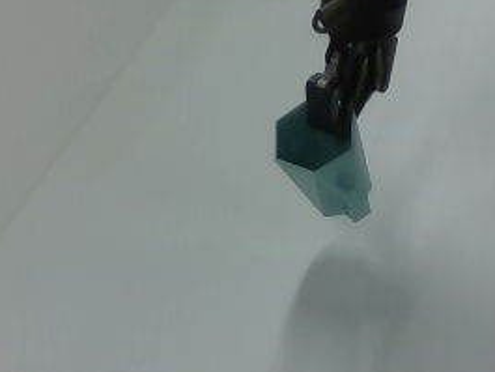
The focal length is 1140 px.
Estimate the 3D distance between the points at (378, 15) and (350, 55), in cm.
4.5
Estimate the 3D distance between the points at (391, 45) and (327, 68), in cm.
9.9
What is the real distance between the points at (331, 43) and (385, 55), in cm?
8.9
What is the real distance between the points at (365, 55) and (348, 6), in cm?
5.6
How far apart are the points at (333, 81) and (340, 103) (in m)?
0.035
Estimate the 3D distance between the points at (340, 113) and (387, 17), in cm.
10.1
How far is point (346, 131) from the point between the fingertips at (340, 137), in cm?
1.7
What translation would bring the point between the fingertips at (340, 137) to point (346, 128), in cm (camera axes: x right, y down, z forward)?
0.3, -0.7, -1.9
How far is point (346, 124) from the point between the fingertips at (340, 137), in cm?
2.4
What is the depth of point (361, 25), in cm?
97.0
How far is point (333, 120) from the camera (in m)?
1.063
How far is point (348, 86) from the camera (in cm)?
103.1
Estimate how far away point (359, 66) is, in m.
1.009
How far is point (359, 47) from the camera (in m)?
1.003
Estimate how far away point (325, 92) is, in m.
0.993
